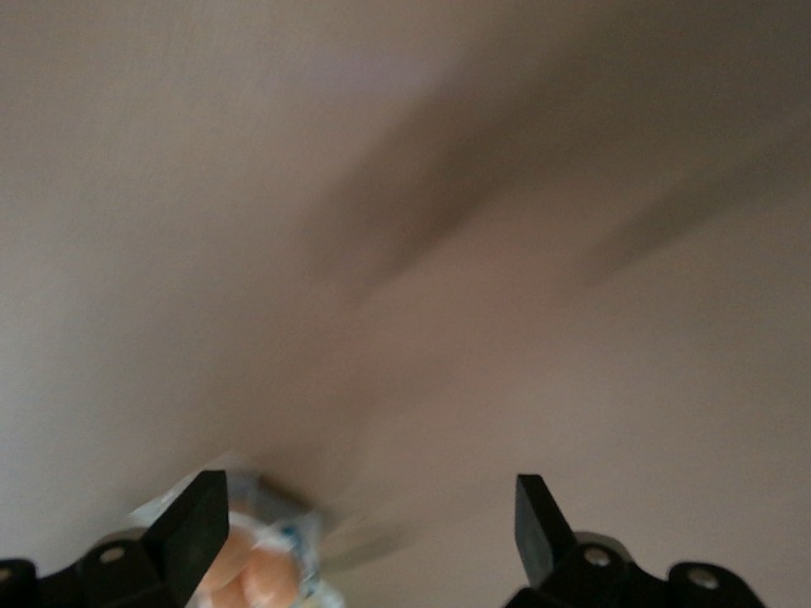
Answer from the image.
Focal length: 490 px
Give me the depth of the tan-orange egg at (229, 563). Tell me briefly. I'd estimate 34.7 centimeters.
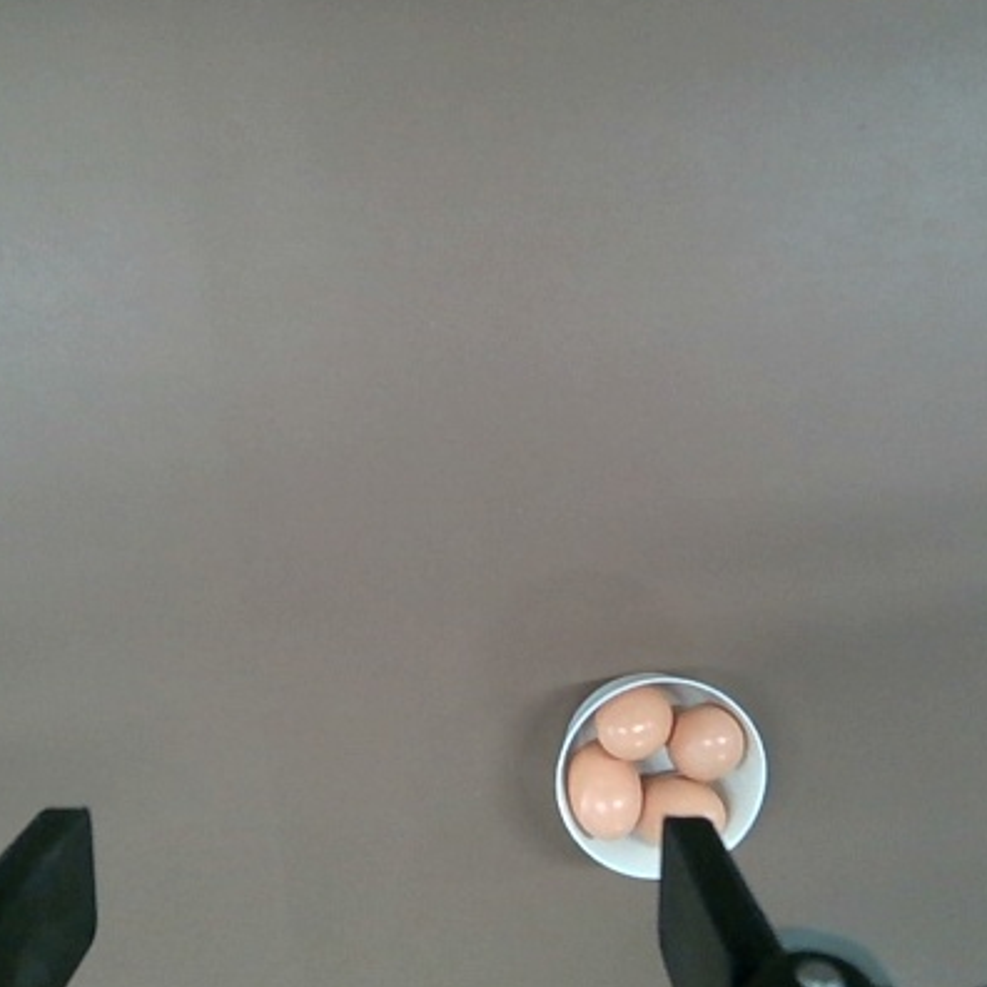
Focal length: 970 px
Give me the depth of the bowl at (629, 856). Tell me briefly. I'd estimate 54.5 centimeters.
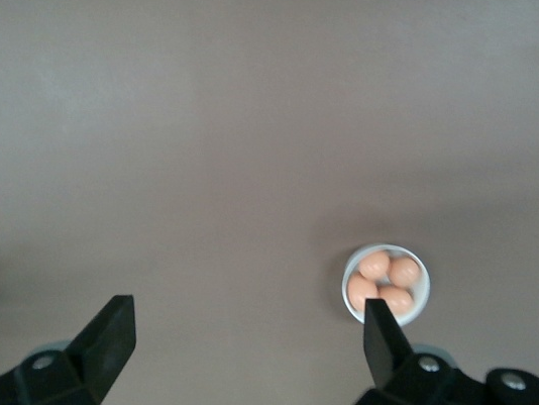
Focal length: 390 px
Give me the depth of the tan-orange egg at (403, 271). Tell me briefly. I'd estimate 53.3 centimeters.
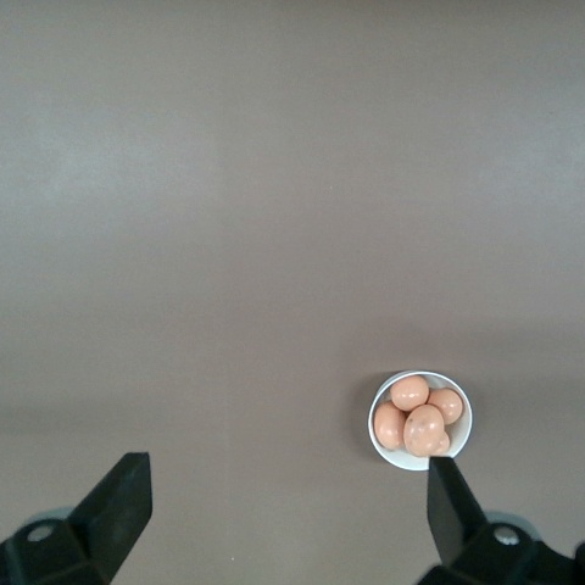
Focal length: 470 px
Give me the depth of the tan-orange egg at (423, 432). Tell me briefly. I'd estimate 51.0 centimeters.
